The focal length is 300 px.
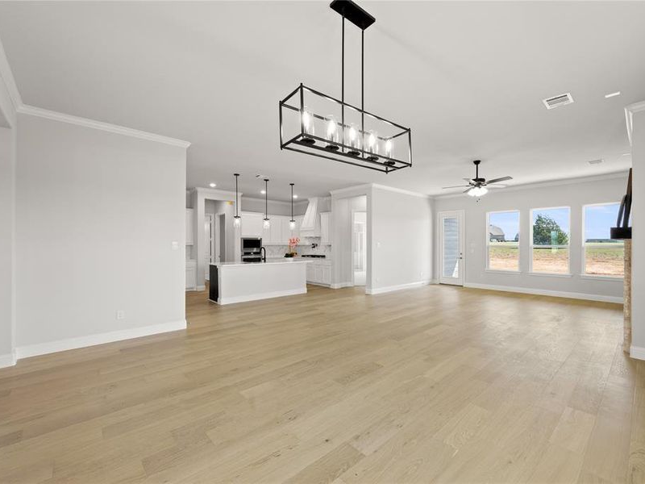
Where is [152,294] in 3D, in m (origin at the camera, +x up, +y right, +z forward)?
(-0.74, -2.41, 4.33)

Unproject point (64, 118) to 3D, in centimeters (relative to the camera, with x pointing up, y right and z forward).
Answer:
(150, -311, 369)

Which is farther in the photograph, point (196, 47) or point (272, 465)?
point (196, 47)

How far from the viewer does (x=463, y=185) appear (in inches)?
284

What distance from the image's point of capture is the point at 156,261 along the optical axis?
14.3ft

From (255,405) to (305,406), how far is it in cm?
41

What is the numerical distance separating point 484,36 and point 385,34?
2.44 feet

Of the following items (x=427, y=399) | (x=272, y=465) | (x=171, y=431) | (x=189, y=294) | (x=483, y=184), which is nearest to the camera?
(x=272, y=465)

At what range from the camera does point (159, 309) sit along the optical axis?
4.40 metres

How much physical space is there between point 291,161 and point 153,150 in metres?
2.27

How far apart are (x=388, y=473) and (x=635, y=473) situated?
4.67 feet

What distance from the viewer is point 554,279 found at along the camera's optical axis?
7.37 meters

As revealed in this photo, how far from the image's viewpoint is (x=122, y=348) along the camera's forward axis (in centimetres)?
377

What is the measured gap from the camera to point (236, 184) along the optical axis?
24.6ft

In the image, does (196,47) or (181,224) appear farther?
(181,224)

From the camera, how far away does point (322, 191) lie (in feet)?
28.9

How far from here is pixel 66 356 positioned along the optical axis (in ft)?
11.6

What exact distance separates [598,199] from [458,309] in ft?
14.5

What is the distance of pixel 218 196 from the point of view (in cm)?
860

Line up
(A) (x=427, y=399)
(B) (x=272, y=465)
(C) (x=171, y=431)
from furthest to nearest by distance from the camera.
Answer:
(A) (x=427, y=399) > (C) (x=171, y=431) > (B) (x=272, y=465)

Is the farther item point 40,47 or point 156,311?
point 156,311

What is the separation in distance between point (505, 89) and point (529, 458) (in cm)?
315

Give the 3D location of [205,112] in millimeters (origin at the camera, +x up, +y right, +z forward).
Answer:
(1534, -1388, 3589)
